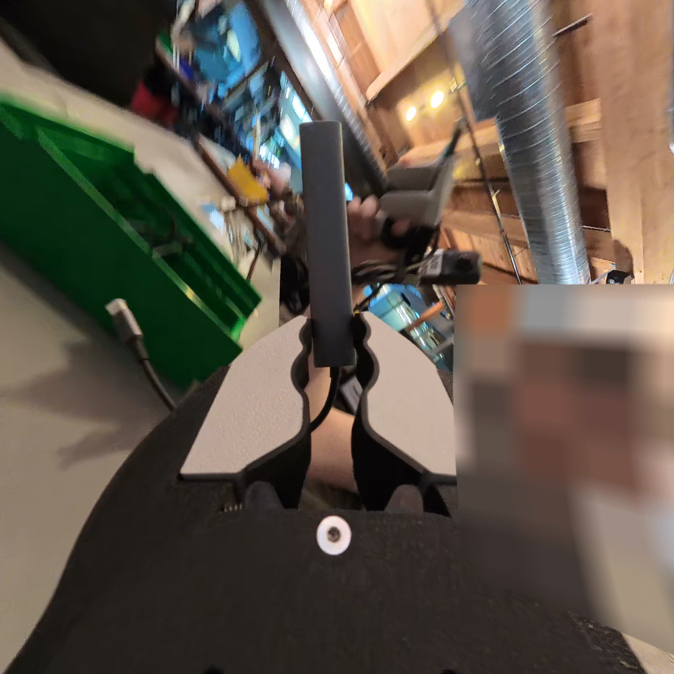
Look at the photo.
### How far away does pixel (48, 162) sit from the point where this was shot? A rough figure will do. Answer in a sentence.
The image puts pixel (48, 162) at a depth of 24 centimetres.

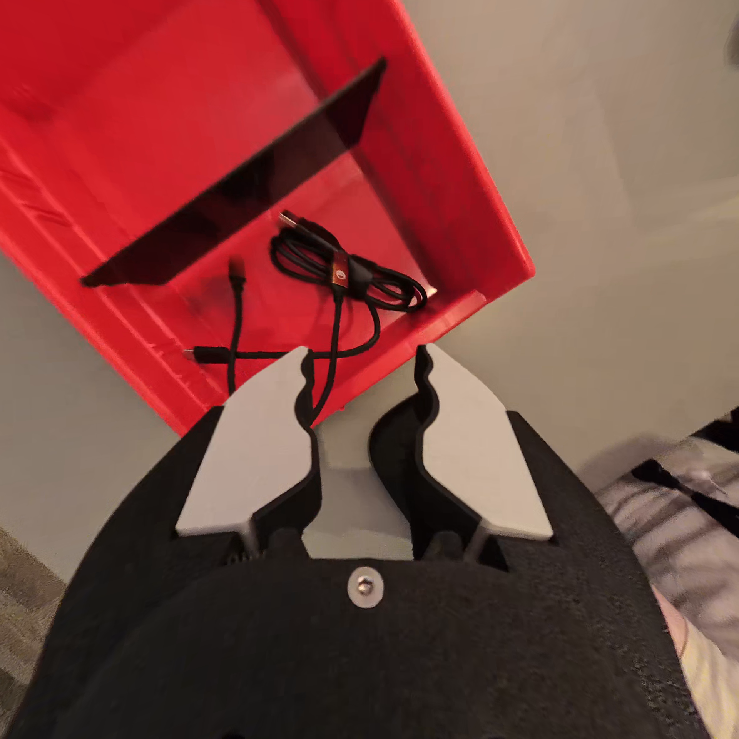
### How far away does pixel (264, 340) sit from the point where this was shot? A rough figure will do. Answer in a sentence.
The image puts pixel (264, 340) at a depth of 26 centimetres.

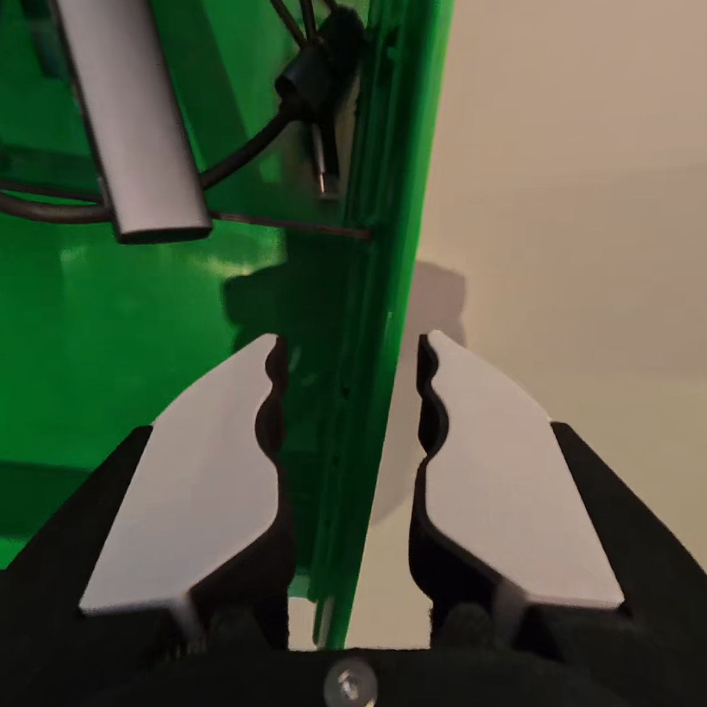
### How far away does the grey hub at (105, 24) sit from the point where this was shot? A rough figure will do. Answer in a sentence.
The image puts the grey hub at (105, 24) at a depth of 10 centimetres.

